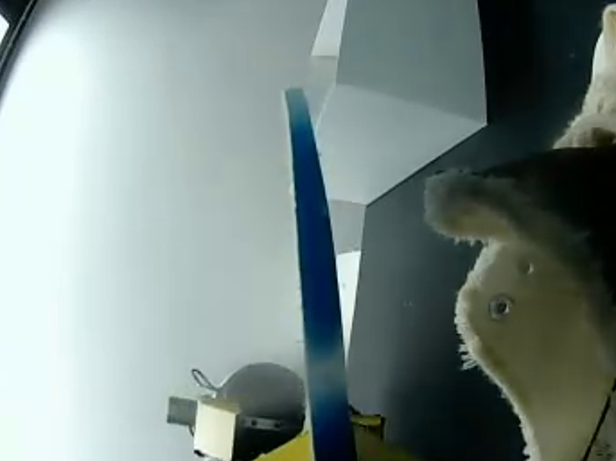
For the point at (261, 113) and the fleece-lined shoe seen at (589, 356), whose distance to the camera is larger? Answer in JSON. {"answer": "point at (261, 113)"}
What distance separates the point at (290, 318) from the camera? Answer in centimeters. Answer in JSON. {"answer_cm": 150.3}
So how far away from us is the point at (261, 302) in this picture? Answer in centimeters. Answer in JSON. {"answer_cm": 149.0}
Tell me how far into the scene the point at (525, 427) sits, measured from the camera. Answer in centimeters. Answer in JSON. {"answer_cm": 12.0}
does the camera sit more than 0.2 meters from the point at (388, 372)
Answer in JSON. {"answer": true}
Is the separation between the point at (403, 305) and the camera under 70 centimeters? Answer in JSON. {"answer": true}
